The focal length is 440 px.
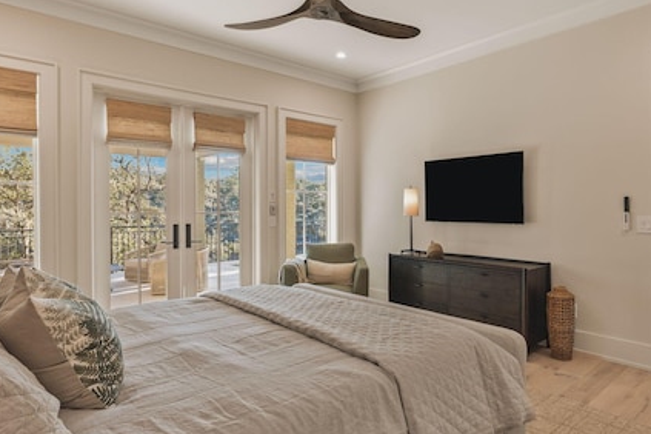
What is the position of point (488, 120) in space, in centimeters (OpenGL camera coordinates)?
(157, 92, -401)

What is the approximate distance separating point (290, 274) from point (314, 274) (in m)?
0.25

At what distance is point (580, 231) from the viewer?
10.9 feet

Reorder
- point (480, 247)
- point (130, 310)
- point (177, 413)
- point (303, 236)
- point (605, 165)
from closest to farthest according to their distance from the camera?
point (177, 413) < point (130, 310) < point (605, 165) < point (480, 247) < point (303, 236)

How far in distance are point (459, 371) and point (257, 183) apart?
3426 millimetres

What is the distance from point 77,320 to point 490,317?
3.04m

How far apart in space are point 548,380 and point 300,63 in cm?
389

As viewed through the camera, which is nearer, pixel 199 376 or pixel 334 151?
pixel 199 376

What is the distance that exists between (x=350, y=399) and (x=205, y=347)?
728 millimetres

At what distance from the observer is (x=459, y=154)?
430 cm

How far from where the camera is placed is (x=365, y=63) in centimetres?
480

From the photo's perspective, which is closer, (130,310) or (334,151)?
(130,310)

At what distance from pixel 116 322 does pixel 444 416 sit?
1598 mm

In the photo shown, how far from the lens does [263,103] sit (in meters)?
4.71

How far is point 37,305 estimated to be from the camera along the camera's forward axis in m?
1.37

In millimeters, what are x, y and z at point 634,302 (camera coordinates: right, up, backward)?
(2305, -638, -2976)

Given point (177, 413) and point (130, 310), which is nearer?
point (177, 413)

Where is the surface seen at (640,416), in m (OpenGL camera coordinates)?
(1.81, -1.15, -2.30)

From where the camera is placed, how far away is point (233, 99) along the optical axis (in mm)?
4520

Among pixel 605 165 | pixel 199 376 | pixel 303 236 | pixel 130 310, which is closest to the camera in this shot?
pixel 199 376

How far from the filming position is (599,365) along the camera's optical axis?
306cm

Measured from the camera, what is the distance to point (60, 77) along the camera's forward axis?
3668mm

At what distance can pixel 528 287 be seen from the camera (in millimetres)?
3299
